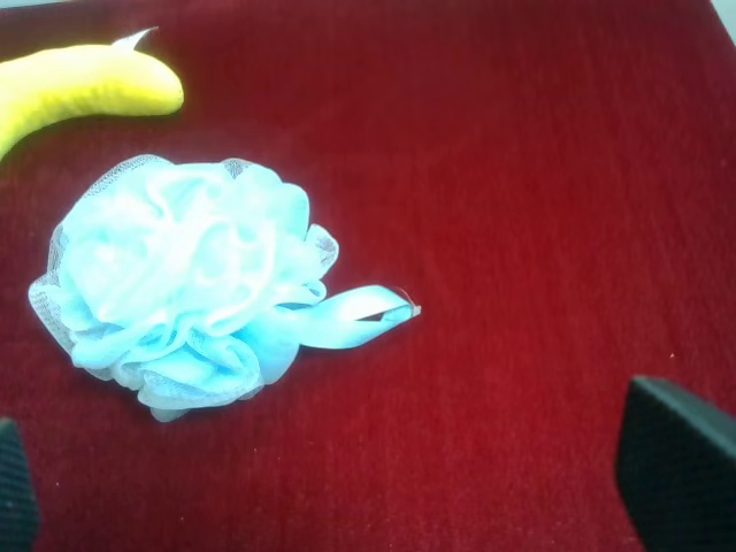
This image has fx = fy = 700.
Operator: Which is closer: the pouf seen at (183, 282), the point at (651, 350)?
A: the pouf seen at (183, 282)
B: the point at (651, 350)
Robot: A
Operator: Is the point at (55, 131) in excess of 100 centimeters from the lens?
A: Yes
B: No
Robot: B
Operator: Tell me the distance between the point at (50, 169) and the pouf seen at (183, 282).
A: 23.1 centimeters
B: 43.1 centimeters
Robot: A
Operator: I want the depth gap: how far behind the point at (560, 319) is the point at (621, 125)?
A: 36.0 centimeters
B: 8.0 centimeters
C: 3.8 centimeters
D: 17.0 centimeters
Robot: B
Operator: what's the real distance the point at (560, 319) to the point at (604, 306)
A: 2.7 centimeters
B: 4.3 centimeters
Robot: A
Operator: Distance from the point at (651, 350) to the point at (621, 125)?
A: 9.6 centimeters
B: 17.4 centimeters
Robot: B
Operator: Find the distance between the point at (604, 306) and the camera.
A: 77.5 centimeters
B: 40.9 centimeters
Robot: B
